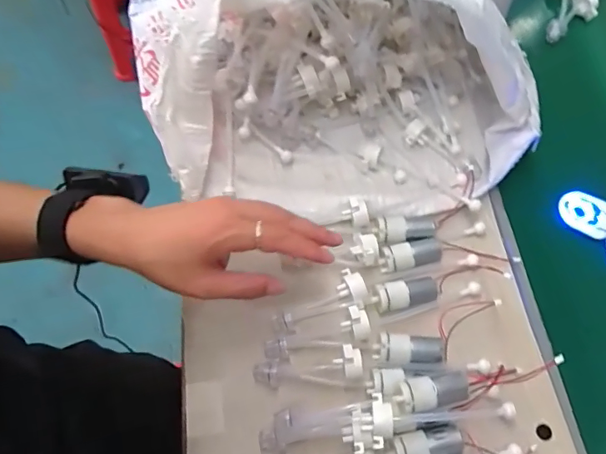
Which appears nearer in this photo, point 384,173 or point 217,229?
point 217,229

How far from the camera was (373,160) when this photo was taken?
0.522 m

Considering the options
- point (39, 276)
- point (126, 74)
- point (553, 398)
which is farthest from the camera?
point (126, 74)

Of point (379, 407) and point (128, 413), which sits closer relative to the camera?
point (379, 407)

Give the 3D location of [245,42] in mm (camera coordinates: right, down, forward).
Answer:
(-63, -203, 527)

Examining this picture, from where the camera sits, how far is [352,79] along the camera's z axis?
0.559m

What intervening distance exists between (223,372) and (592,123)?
0.753m

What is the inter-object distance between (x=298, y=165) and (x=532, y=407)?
0.337 metres

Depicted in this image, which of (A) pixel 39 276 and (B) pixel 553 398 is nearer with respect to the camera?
(B) pixel 553 398

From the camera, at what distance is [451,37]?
0.622 metres

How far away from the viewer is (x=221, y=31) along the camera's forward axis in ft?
1.527

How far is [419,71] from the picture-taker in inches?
21.86

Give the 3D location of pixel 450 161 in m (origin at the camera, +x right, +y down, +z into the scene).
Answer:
(0.167, -0.074, 0.529)

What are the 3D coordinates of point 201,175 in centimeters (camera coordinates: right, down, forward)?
(-10.3, -5.2, 48.7)

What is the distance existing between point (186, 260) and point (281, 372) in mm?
146

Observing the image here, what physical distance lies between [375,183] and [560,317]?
266mm

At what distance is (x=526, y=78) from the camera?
48.1 centimetres

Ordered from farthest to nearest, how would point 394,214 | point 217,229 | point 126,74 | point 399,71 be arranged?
point 126,74 → point 399,71 → point 394,214 → point 217,229

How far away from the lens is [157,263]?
360 millimetres

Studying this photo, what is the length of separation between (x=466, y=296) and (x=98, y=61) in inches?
73.98

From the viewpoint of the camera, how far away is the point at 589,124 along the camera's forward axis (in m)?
0.808

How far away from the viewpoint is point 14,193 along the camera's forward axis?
406 millimetres

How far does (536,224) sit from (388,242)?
18.9 cm
